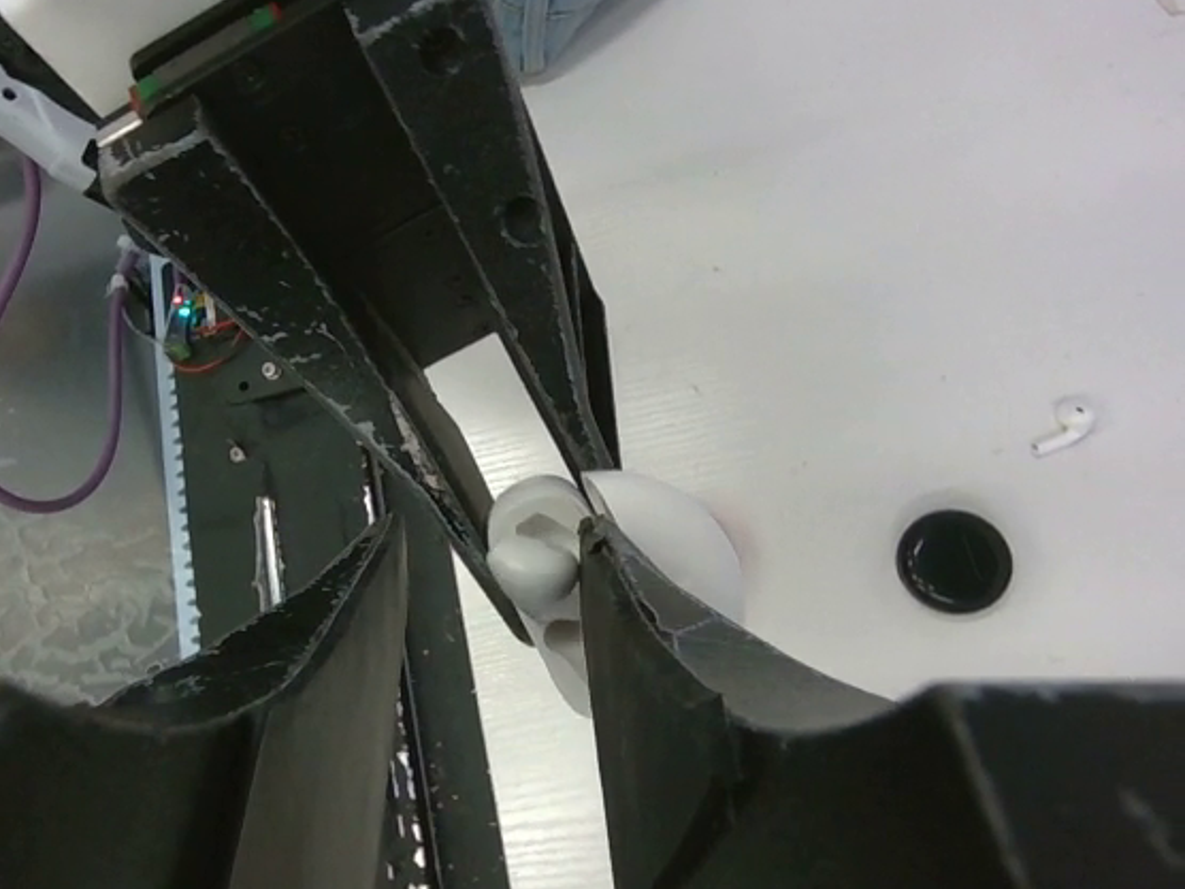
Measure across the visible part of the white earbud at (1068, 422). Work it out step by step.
Physical size ~ 3.1 cm
Opposite edges: (1037, 454), (1085, 406)
Size in the image = sqrt((1085 - 1037)**2 + (454 - 406)**2) = 68 px
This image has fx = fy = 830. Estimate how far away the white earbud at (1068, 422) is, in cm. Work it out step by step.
Distance = focal length * physical size / size in the image = 830 * 3.1 / 68 = 37.8 cm
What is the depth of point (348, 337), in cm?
15.6
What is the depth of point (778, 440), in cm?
42.8
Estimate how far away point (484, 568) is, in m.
0.17
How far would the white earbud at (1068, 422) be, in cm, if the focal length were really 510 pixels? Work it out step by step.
Distance = focal length * physical size / size in the image = 510 * 3.1 / 68 = 23.2 cm
